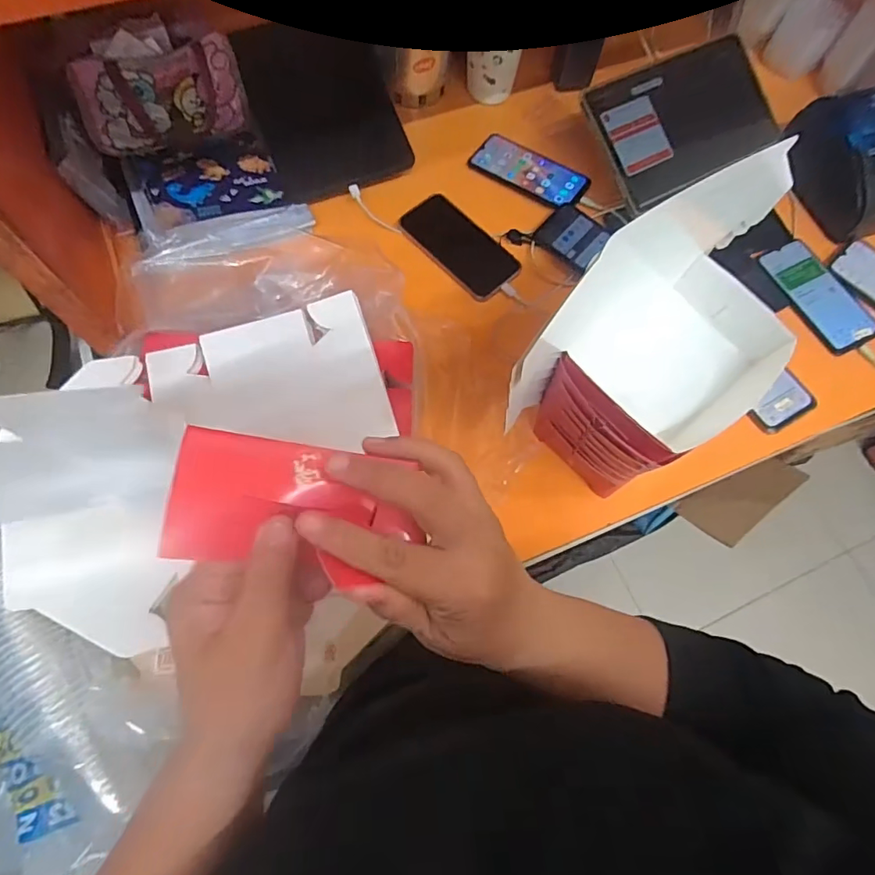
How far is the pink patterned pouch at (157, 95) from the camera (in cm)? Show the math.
Edges: (77, 107), (237, 64)
True size across the view ≈ 20.3 cm
Apparent size = √((237 − 77)² + (107 − 64)²) = 166 px
Focal length ≈ 520 px
Depth = focal length × true size ÷ apparent size = 520 × 20.3 ÷ 166 = 63.6 cm
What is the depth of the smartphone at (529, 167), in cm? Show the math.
Edges: (477, 148), (581, 198)
True size across the view ≈ 16.4 cm
Apparent size = √((581 − 477)² + (198 − 148)²) = 115 px
Depth = focal length × true size ÷ apparent size = 520 × 16.4 ÷ 115 = 74.2 cm
